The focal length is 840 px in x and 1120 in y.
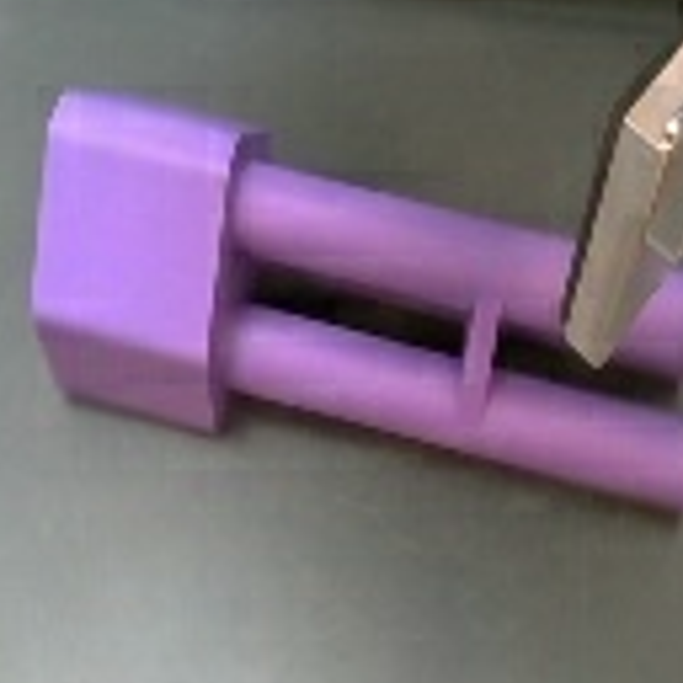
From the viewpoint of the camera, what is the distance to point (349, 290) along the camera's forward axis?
0.217 m

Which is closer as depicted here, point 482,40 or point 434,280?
point 434,280

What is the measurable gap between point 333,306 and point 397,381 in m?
0.035

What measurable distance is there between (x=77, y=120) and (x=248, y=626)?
89 millimetres

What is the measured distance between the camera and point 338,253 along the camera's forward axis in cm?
17.7

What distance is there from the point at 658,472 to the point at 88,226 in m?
0.130

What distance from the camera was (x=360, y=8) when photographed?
26.5 cm

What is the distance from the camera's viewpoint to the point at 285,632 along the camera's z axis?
0.183 metres

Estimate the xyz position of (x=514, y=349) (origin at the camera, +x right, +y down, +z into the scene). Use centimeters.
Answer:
(4.4, 0.1, 21.0)

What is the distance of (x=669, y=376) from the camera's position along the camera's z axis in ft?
0.678

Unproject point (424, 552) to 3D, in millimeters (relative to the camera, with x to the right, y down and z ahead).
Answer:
(19, 35, 189)

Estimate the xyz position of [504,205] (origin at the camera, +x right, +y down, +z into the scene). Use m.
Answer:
(0.046, -0.029, 0.230)

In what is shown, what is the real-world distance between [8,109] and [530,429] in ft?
0.557

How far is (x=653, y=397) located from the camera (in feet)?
0.670

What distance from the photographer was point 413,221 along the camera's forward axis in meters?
0.176

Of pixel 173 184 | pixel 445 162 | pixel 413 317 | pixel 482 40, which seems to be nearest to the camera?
pixel 173 184

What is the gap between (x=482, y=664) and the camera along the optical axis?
17.9cm

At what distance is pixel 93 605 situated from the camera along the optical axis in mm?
186

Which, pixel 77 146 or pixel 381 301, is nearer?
pixel 77 146

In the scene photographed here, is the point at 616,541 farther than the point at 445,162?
No

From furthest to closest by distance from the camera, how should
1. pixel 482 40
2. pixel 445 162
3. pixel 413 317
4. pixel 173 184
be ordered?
1. pixel 482 40
2. pixel 445 162
3. pixel 413 317
4. pixel 173 184

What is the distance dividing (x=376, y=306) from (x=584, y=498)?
0.062 m

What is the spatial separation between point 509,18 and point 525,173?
5.0cm
